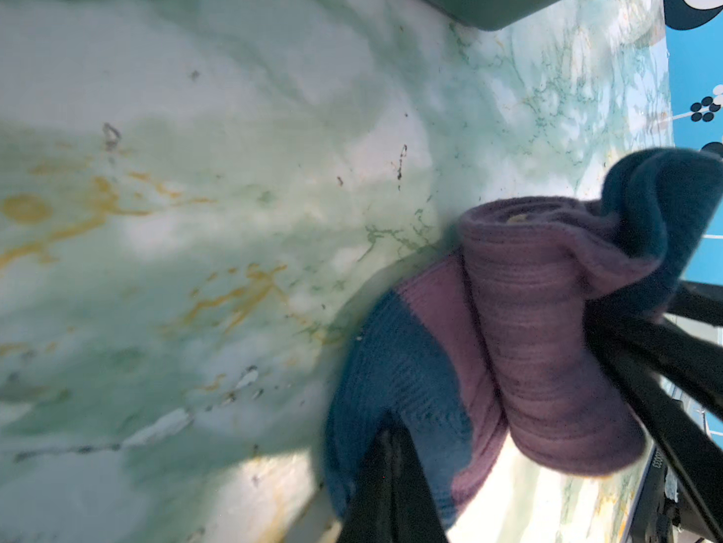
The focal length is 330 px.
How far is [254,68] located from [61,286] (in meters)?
0.06

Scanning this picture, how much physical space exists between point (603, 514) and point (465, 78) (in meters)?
0.28

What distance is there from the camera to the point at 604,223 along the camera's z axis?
0.09 metres

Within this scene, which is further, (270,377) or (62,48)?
(270,377)

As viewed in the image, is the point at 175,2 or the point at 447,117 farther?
the point at 447,117

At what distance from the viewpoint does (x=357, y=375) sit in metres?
0.10

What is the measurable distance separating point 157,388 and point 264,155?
0.169 feet

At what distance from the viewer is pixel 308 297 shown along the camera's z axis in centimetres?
8.9

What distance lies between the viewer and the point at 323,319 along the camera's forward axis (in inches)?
3.60

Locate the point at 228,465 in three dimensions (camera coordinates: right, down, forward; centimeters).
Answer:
(-2.9, 4.0, 7.8)

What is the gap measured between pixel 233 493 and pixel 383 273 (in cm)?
6.3

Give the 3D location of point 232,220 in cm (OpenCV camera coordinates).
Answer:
(-2.9, -1.1, 7.7)

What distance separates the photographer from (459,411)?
4.38 inches

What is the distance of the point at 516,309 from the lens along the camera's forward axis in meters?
0.10

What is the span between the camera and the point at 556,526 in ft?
0.59

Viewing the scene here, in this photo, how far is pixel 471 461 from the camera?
4.55 inches

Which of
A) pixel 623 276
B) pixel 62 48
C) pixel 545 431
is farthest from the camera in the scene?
pixel 545 431

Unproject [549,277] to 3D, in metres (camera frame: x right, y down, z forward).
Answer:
(0.054, 0.002, 0.092)

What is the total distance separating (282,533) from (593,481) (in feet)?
0.74

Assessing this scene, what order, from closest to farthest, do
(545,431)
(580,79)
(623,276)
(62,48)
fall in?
(62,48), (623,276), (545,431), (580,79)

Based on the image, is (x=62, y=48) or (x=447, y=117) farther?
(x=447, y=117)

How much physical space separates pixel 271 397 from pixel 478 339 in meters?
0.07

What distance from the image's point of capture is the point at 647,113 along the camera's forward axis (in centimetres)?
32.4
